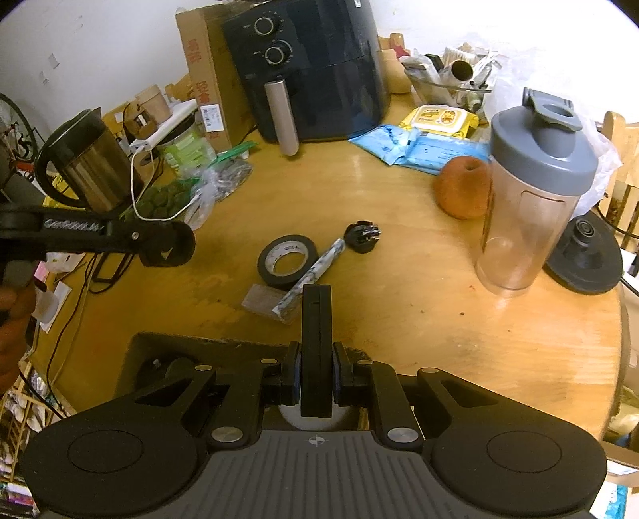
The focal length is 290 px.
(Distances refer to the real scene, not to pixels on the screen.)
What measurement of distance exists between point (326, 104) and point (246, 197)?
211 millimetres

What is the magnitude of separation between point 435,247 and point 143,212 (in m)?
0.484

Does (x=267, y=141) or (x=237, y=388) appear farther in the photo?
(x=267, y=141)

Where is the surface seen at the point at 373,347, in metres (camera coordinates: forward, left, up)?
(0.283, -0.056, -0.068)

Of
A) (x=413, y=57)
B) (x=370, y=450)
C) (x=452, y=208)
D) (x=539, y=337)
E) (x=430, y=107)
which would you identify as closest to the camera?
(x=370, y=450)

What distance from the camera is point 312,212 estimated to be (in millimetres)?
415

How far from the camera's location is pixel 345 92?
1.420 feet

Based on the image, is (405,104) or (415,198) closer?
(415,198)

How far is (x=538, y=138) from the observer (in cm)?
13.7

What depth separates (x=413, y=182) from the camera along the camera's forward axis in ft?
1.326

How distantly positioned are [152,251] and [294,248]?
0.674ft

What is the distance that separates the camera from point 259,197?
1.539ft

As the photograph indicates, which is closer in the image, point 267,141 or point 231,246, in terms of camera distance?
point 231,246

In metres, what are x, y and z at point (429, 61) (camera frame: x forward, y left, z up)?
(0.357, -0.180, 0.341)

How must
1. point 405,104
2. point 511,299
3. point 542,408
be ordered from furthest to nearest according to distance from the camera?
point 405,104, point 511,299, point 542,408

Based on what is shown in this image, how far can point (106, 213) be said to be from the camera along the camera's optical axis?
0.589 m

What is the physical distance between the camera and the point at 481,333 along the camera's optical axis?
26.0cm

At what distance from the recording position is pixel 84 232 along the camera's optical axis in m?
0.129

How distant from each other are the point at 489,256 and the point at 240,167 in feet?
1.452

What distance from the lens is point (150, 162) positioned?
2.345ft

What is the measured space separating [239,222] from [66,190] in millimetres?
547

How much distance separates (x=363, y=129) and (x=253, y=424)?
0.531 m

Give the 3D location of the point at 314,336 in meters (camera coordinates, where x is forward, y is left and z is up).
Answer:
(0.126, 0.000, -0.025)
